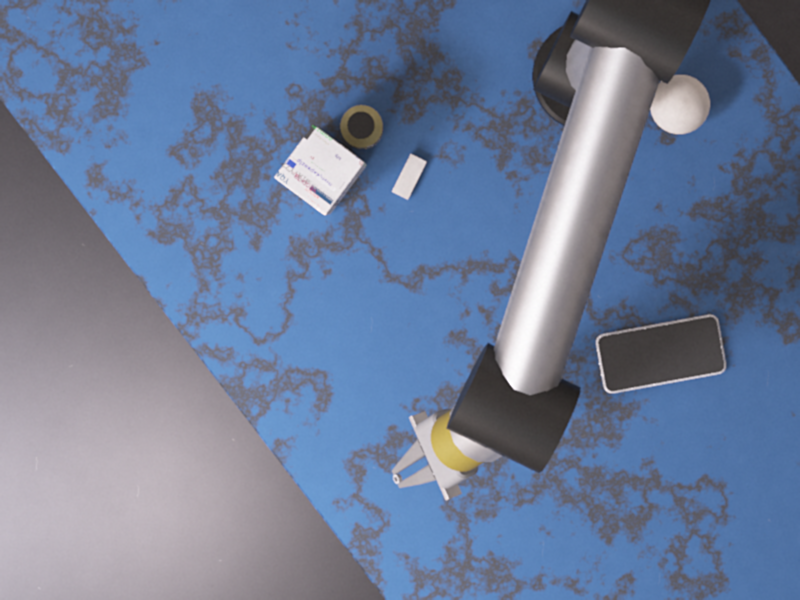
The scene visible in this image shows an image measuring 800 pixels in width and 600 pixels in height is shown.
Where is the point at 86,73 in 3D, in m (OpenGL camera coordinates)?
(-0.357, 0.258, -2.731)

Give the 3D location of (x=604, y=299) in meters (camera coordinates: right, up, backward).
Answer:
(0.234, 0.001, -2.741)

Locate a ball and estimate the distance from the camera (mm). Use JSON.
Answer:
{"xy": [680, 105], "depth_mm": 2666}

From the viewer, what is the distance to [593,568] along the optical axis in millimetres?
2754

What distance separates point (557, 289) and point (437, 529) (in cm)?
51.8

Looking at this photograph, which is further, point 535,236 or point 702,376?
point 702,376

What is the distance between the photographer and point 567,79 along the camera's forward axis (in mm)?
2585

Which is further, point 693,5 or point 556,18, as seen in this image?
point 556,18

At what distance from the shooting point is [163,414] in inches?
137.36

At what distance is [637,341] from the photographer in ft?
8.972

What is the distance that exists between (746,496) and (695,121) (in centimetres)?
43.6

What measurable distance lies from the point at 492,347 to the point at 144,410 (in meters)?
1.200

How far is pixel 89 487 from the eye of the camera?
3493mm

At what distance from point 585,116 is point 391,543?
26.71 inches

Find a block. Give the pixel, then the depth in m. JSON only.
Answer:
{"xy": [409, 176], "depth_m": 2.721}

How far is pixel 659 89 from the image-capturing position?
105.62 inches

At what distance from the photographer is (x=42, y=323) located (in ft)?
11.429

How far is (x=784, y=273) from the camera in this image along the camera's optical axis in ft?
8.989
